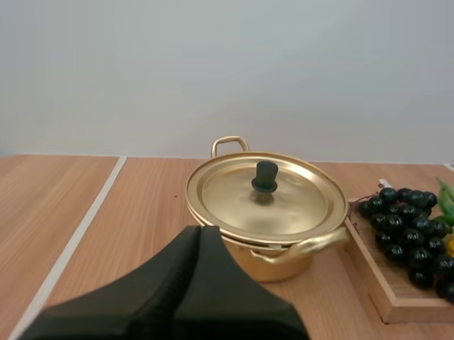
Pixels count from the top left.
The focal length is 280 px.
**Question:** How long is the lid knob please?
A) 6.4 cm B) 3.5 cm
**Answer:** B

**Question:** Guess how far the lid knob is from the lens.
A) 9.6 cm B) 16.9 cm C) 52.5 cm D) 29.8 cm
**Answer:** D

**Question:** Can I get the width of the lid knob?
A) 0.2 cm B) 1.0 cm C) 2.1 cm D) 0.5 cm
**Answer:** C

